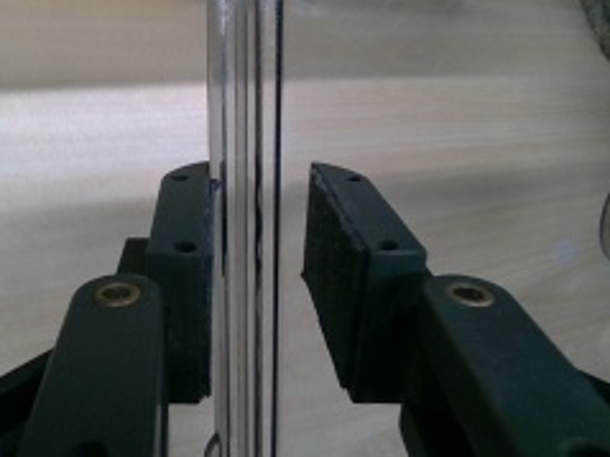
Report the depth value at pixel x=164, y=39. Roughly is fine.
approx. 18 centimeters

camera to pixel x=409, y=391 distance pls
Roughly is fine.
approx. 8 centimeters

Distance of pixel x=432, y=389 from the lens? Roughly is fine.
approx. 8 centimeters

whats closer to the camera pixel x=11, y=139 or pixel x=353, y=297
pixel x=353, y=297

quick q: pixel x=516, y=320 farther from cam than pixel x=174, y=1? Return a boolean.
false

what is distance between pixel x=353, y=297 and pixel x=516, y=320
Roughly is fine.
approx. 2 centimeters

